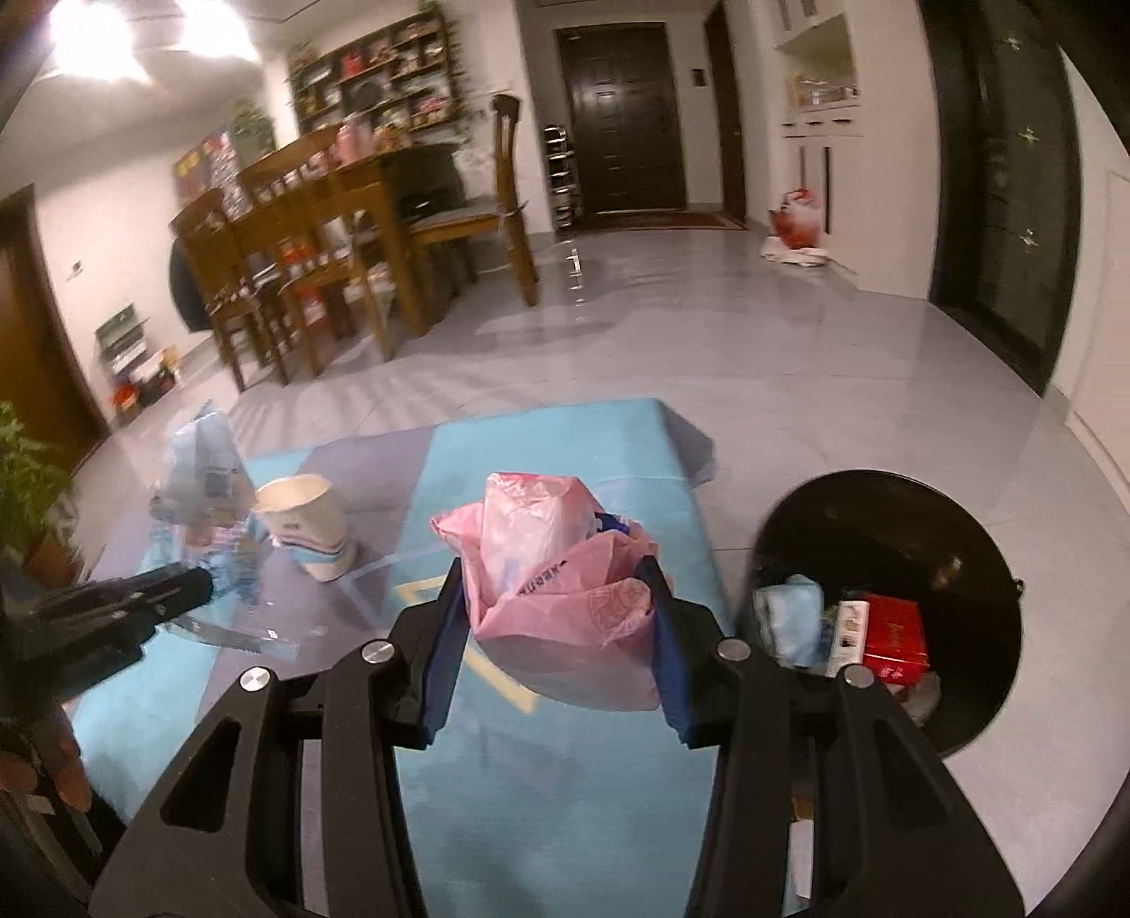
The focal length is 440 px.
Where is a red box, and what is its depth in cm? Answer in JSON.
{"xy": [896, 658], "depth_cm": 22.5}
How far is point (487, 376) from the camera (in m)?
1.271
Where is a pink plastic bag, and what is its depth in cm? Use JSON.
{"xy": [558, 613], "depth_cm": 9.3}
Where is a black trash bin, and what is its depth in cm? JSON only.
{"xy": [884, 534], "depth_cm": 27.7}
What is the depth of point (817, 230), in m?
1.839
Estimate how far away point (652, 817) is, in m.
0.148
